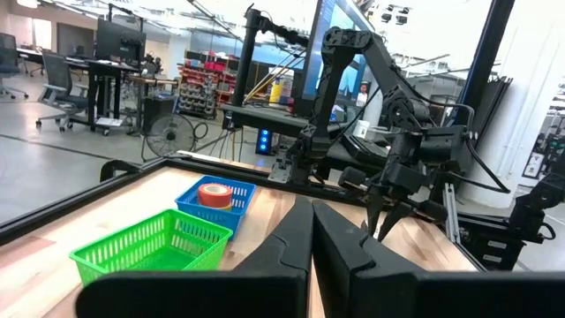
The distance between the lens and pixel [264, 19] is 99.1 centimeters.
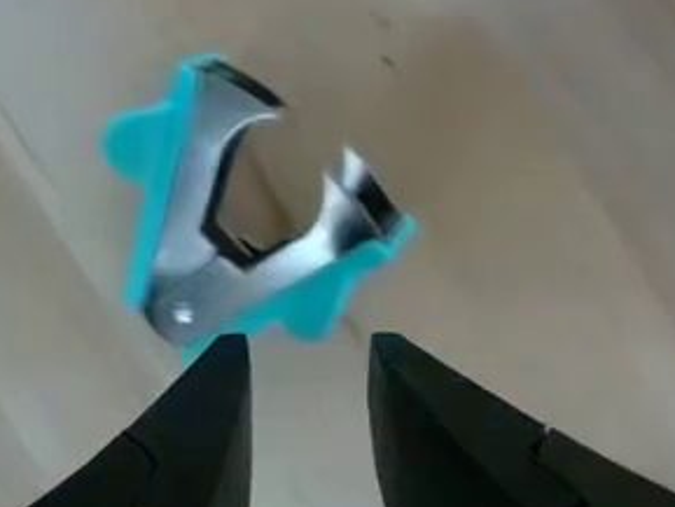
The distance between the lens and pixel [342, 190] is 11.3 centimeters.
